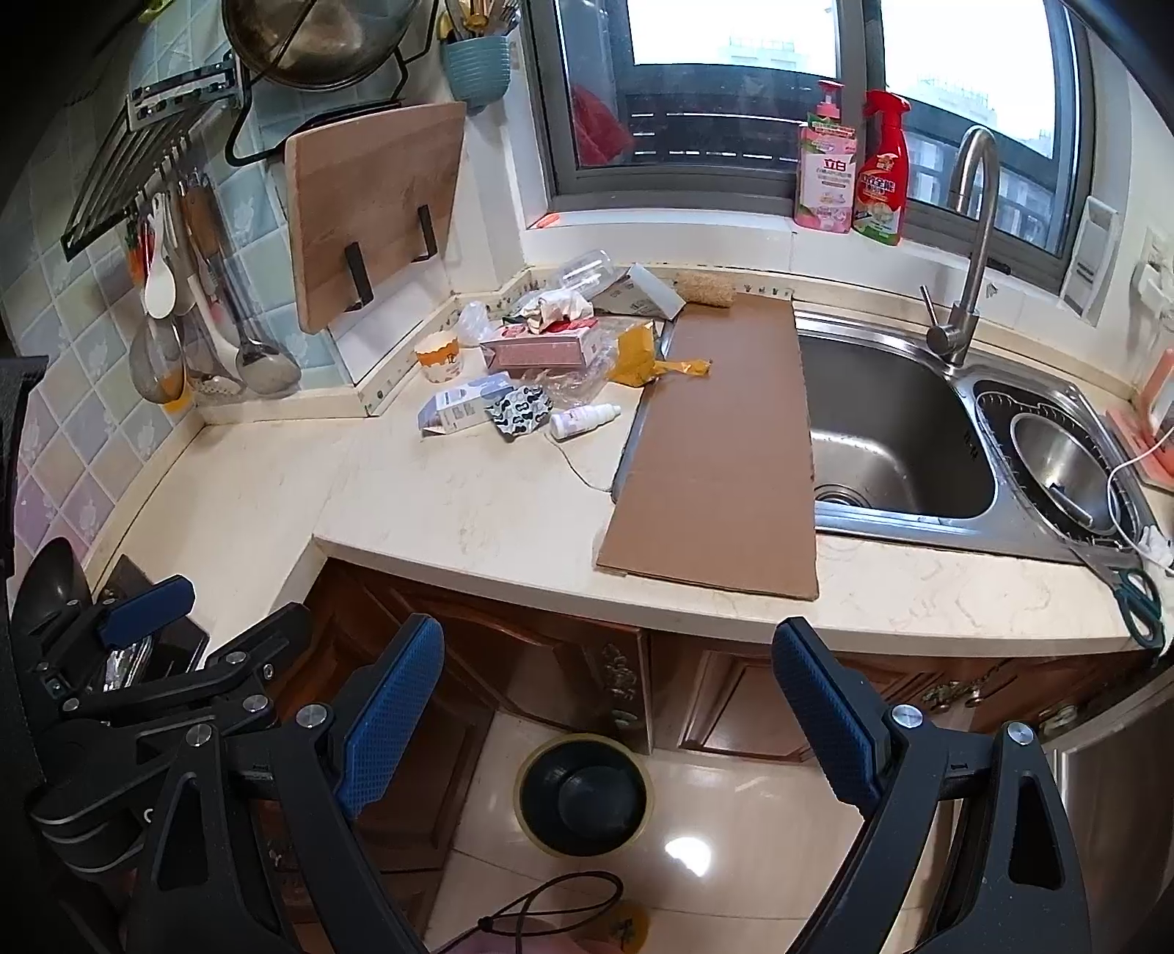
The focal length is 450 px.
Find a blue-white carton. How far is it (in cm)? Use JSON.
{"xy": [458, 404], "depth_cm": 45.7}
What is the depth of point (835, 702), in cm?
7.6
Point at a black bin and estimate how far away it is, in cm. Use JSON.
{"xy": [582, 795], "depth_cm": 81.0}
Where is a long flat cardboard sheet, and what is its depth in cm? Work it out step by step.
Pixel: (726, 441)
Opposite edges: (633, 425), (812, 454)
Size in pixels = √((812 − 633)² + (454 − 425)²) = 181 px
Physical size ≈ 17.9 cm
Distance = focal length × physical size ÷ size in pixels = 450 × 17.9 ÷ 181 = 44.5 cm
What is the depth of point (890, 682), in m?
0.387
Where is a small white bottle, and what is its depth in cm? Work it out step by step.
Pixel: (585, 420)
Opposite edges: (549, 430), (621, 408)
Size in pixels = √((621 − 549)² + (430 − 408)²) = 75 px
Physical size ≈ 7.9 cm
Distance = focal length × physical size ÷ size in pixels = 450 × 7.9 ÷ 75 = 47.4 cm
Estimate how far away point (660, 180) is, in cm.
69.8
